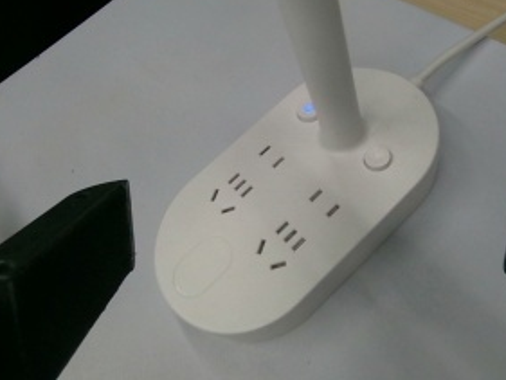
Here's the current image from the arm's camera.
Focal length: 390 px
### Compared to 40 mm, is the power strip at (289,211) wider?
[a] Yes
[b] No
[a] Yes

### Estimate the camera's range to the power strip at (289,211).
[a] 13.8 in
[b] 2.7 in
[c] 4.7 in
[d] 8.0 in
[d] 8.0 in

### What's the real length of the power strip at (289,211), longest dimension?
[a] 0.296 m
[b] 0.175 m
[b] 0.175 m

